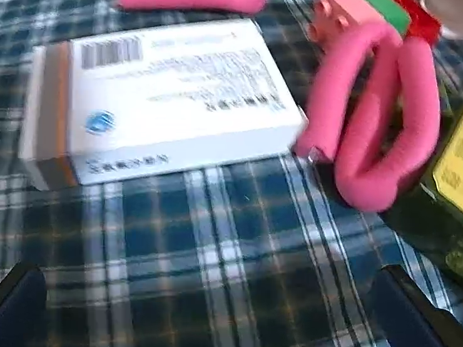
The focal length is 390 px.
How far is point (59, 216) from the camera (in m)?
0.131
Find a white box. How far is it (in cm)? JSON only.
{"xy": [117, 105], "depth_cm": 13.6}
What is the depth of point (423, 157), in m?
0.120
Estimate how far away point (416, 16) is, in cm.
19.2
